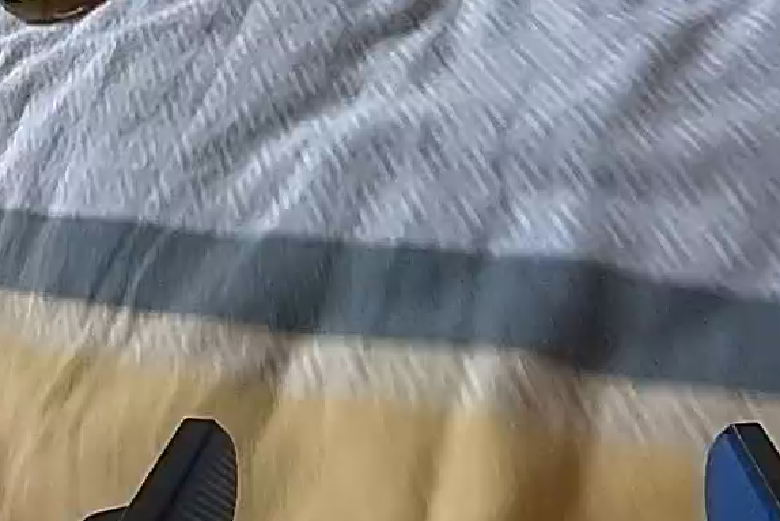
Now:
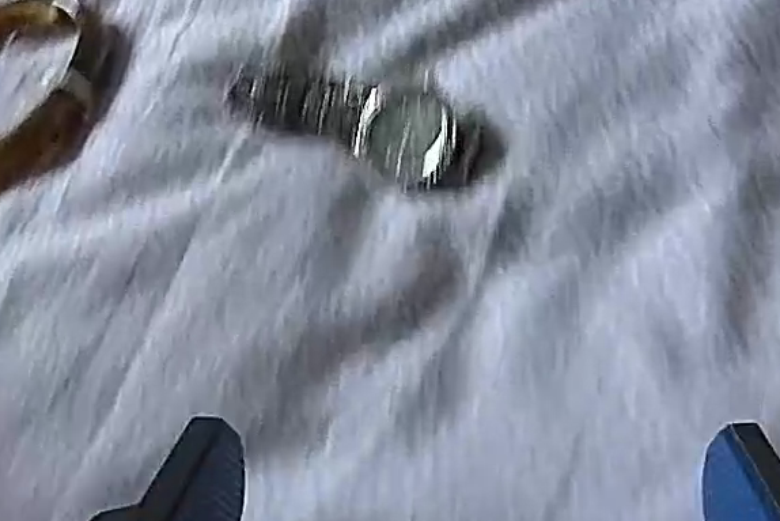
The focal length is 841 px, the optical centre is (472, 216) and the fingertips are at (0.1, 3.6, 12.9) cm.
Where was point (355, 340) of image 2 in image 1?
[376, 35]
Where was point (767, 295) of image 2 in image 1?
out of view
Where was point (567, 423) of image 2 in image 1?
[523, 57]
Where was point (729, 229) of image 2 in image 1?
out of view
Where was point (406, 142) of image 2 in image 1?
out of view
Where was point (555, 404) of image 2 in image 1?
[514, 49]
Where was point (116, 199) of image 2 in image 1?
out of view
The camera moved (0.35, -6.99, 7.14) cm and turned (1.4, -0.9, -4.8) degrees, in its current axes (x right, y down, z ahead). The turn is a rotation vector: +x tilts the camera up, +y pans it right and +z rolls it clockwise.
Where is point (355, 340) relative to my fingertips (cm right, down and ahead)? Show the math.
Match in image 1: (376, 35)
Lens distortion: small
Without the rotation = (376, 35) rotated by (-1.4, 0.9, 4.8) degrees = (404, 50)
Parallax in y = 50 - 340 = -290 px
Pixels from centre = 50 - 216 = -166 px
Depth = (focal length * move down - pixels from centre * move ahead) / parallax = (841 * (-6.99) - (-166) * 7.14) / (-290) = (-5878.59 - (-1185.24)) / (-290) = -4693.35 / (-290) = 16.2 cm
Right of the camera = (x - centre x) * depth / focal length = (355 - 472) * 16.2 / 841 = -2.3 cm
Down from the camera = (y - centre y) * depth / focal length = (340 - 216) * 16.2 / 841 = 2.4 cm
From the fingertips = (right, down, depth) - fingertips = (-2.3, 2.4, 16.2) - (0.1, 3.6, 12.9) = (-2.4, -1.2, 3.3) cm
Is that point where the fingertips would close? no
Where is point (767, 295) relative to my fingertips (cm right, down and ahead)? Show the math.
Match in image 1: out of view, so can't triangulate
Estimated depth ~ 14.3 cm
Right of the camera ~ 5.2 cm
Down from the camera ~ 1.4 cm
From the fingertips = (right, down, depth) - fingertips = (5.2, 1.4, 14.3) - (0.1, 3.6, 12.9) = (5.1, -2.2, 1.4) cm
Is that point where the fingertips would close? no
